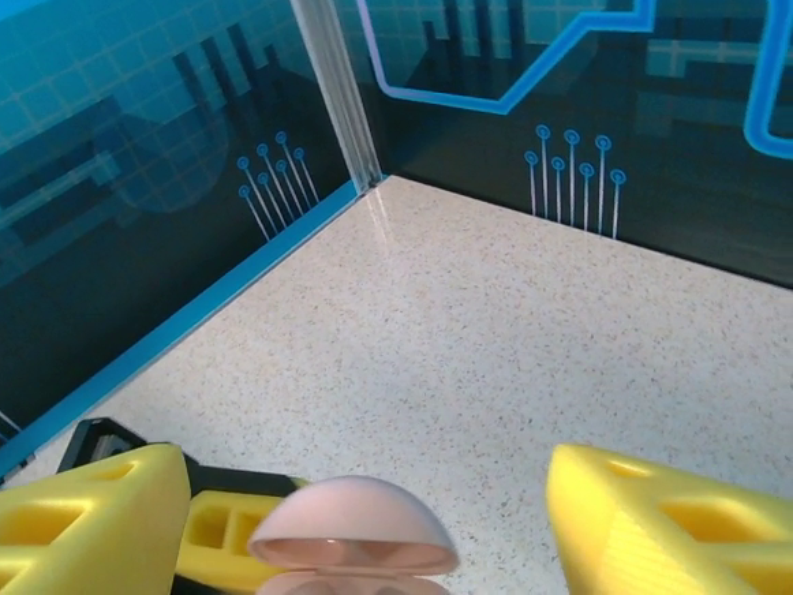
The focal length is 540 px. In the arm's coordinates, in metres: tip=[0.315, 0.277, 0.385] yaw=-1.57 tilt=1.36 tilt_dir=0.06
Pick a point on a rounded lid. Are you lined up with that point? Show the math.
Rounded lid: at (343, 526)
Spot straight below the gripper: (400, 543)
Gap right in the picture ≈ -0.012 m
Gap up in the picture ≈ 0.004 m
Picture right, in the arm's axes = (cos(yaw), sin(yaw)) = (cos(-1.57), sin(-1.57)) = (0.001, -1.000)
Picture up, in the arm's axes = (-sin(yaw), cos(yaw)) = (1.000, 0.001)
Move = gap right × picture right + gap up × picture up = -0.012 × (0.001, -1.000) + 0.004 × (1.000, 0.001) = (0.004, 0.012) m
Target = tip + move = (0.315, 0.277) + (0.004, 0.012) = (0.319, 0.289) m
Length of the move = √(0.004² + 0.012²) = 0.013 m
Lined up (within 0.02 m)? 0.013 < 0.02, so yes
